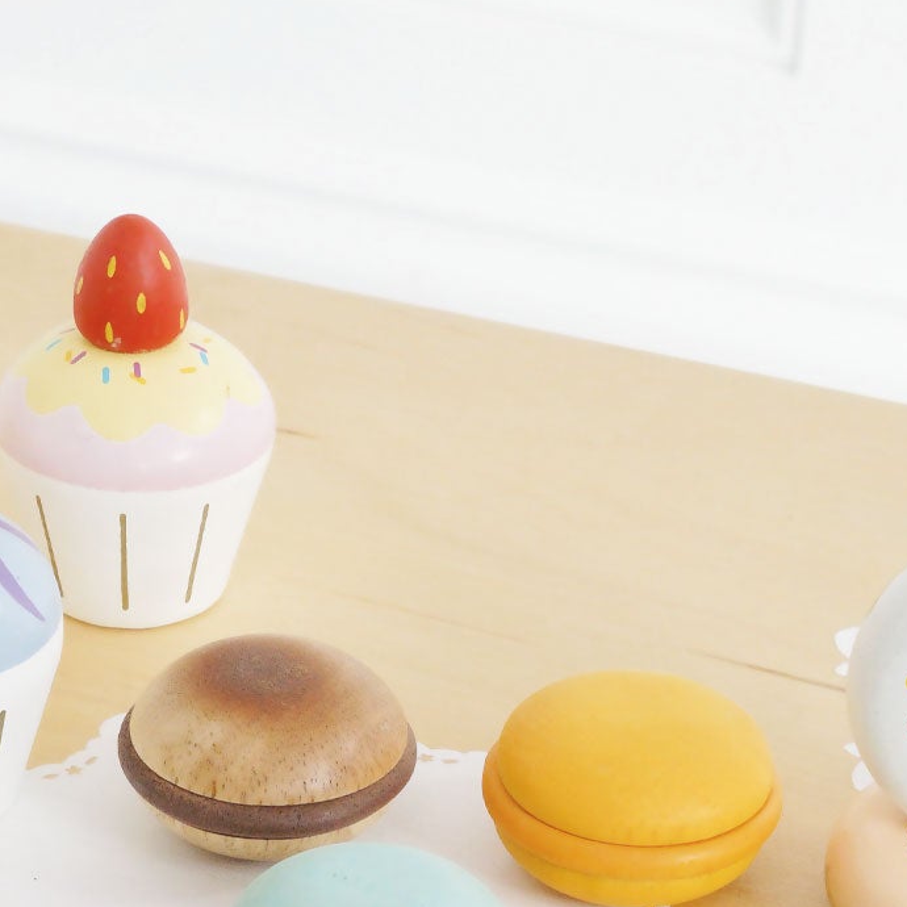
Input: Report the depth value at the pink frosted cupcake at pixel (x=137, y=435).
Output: 78.8 cm, roughly.
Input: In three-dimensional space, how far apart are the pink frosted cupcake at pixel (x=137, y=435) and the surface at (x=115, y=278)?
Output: That's roughly 2.8 cm.
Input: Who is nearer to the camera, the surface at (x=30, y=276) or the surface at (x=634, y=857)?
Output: The surface at (x=634, y=857).
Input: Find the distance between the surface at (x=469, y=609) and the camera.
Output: I'd say 81.7 cm.
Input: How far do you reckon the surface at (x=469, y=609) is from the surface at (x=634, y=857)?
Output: Just about 10.3 cm.
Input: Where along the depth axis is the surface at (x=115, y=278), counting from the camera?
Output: Roughly 78.8 cm from the viewpoint.
